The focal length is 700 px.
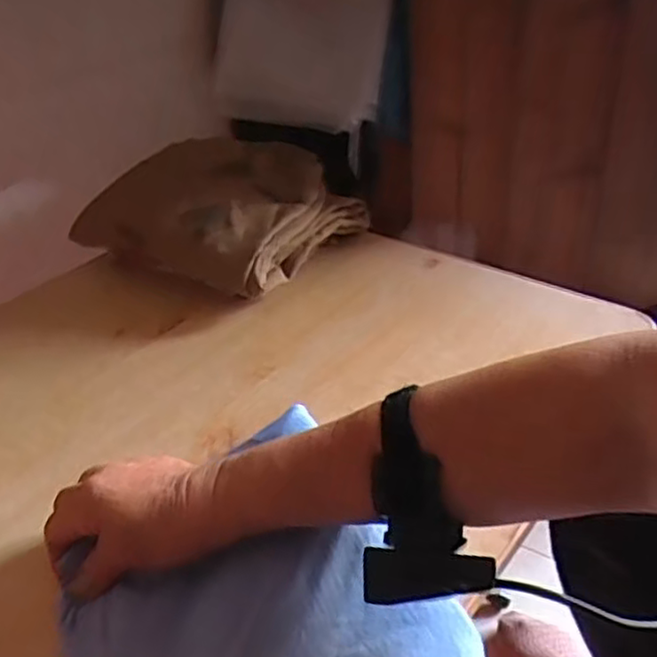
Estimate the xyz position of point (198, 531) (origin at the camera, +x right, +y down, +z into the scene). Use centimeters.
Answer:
(-7.3, 11.5, 39.5)

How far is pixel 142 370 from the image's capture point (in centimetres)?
64.6

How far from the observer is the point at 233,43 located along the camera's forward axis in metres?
1.367

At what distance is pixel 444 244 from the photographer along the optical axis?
1.497 m

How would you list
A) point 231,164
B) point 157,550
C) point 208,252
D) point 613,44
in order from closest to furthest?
point 157,550 → point 208,252 → point 231,164 → point 613,44

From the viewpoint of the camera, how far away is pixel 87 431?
1.916 ft

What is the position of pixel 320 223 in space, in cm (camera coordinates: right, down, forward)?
(-0.8, -11.5, 76.4)

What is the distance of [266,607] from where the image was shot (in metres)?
0.393

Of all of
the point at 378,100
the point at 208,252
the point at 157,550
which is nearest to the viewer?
the point at 157,550

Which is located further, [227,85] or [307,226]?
[227,85]

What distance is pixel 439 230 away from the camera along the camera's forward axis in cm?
147.5

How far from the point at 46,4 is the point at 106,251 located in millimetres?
896

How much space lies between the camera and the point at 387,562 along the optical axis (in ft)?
1.243

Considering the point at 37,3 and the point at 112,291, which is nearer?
the point at 112,291

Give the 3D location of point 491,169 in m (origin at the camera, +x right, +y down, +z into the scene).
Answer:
(0.328, -0.321, 1.407)

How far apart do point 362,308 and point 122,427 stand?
25.7cm

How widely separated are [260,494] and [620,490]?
7.22 inches

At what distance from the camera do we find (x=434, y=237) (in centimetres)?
148.6

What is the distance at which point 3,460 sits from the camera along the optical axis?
0.575m

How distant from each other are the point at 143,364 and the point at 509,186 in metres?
1.009

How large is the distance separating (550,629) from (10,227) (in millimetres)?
1030

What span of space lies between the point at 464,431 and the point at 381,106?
1.093 meters

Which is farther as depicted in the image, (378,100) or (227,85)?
(227,85)
